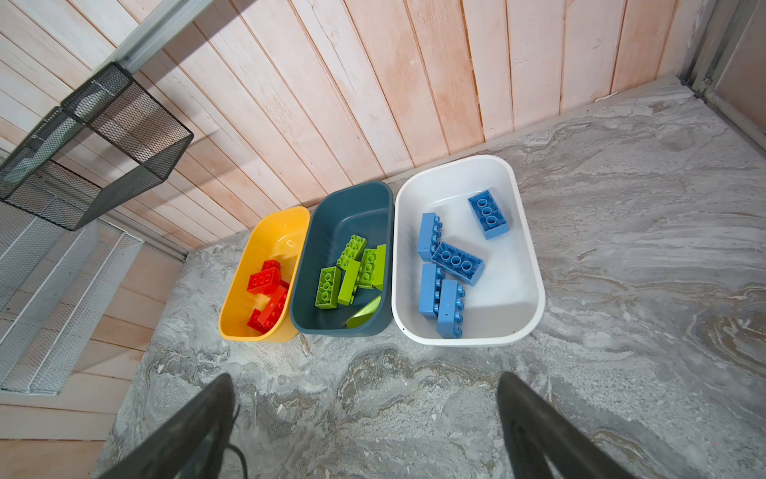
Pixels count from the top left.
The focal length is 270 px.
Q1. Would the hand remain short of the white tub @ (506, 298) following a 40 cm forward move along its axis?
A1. no

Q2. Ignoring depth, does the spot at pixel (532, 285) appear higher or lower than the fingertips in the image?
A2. higher

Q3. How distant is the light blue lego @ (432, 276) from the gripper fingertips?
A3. 28.7 cm

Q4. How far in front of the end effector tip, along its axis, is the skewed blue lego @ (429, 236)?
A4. 29.8 cm

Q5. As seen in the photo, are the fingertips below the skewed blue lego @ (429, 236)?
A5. yes

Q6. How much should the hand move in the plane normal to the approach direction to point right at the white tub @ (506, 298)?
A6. right 17.7 cm; down 13.2 cm

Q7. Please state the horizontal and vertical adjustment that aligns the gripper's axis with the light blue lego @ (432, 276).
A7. right 8.6 cm; down 12.3 cm

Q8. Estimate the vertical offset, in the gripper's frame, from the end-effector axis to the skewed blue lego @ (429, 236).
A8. down 9.2 cm

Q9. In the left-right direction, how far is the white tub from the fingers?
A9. right 17.7 cm

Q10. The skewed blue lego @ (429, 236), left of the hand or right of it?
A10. right

